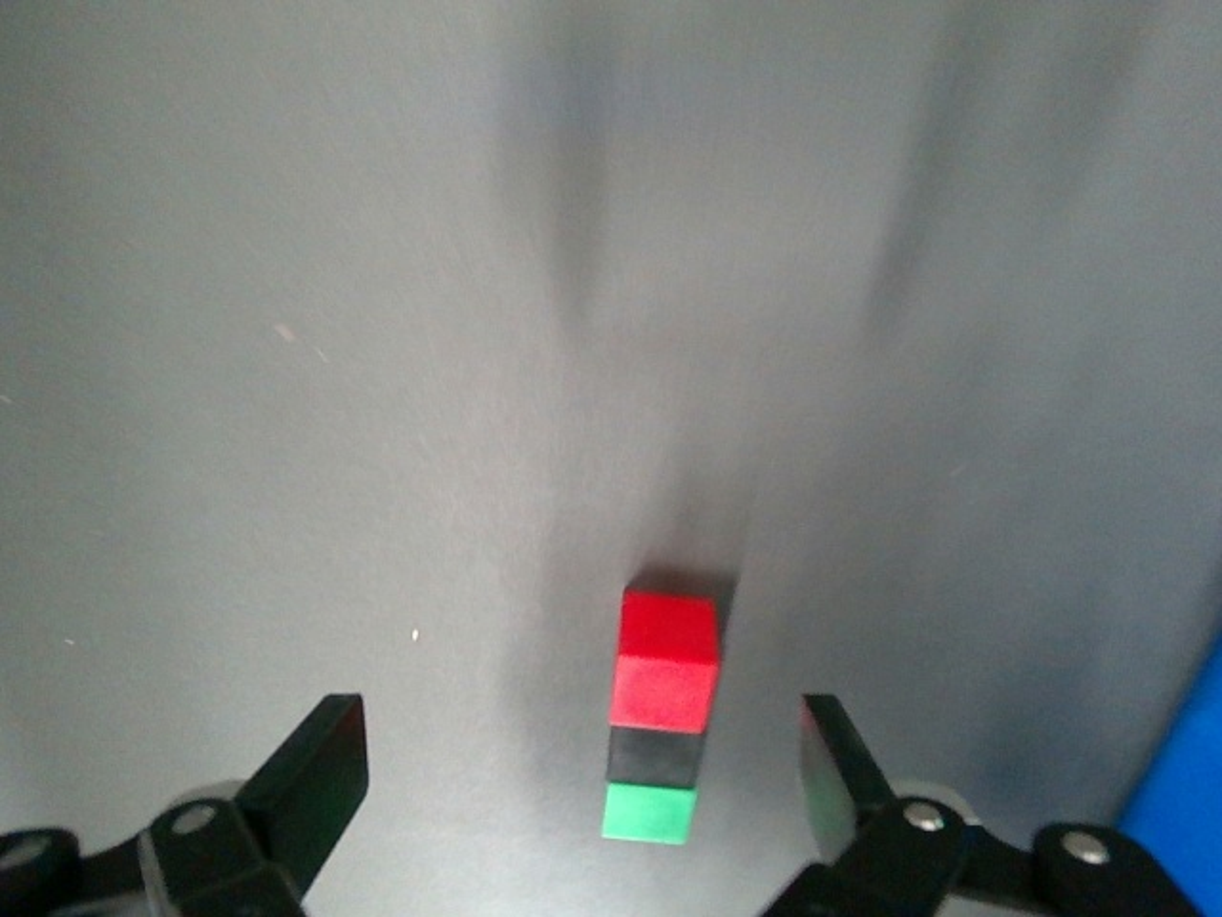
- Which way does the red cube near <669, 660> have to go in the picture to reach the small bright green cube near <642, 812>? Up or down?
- down
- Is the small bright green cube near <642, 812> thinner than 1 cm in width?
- no
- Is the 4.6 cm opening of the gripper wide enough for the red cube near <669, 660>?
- yes
